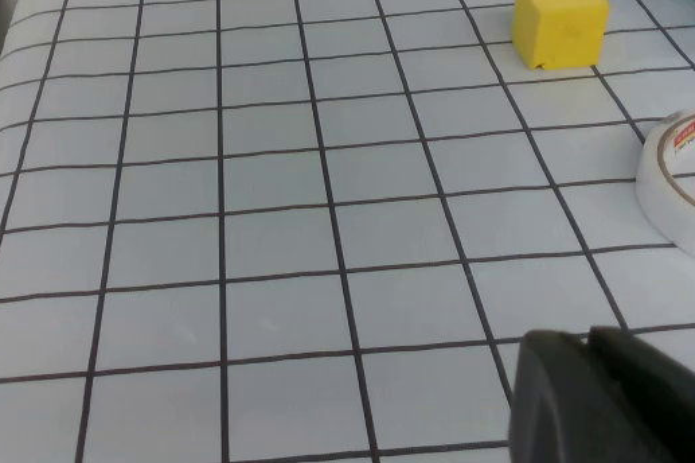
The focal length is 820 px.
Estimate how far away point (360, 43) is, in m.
0.505
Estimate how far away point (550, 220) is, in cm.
37.2
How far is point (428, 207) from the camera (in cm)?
38.4
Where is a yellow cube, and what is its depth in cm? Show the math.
Location: (559, 20)
Endpoints: (512, 22), (606, 22)
Apparent span = 606 - 512 = 94 px
Physical span ≈ 5.0 cm
Distance from the camera = focal length * physical span / apparent span = 820 * 5.0 / 94 = 43.6 cm
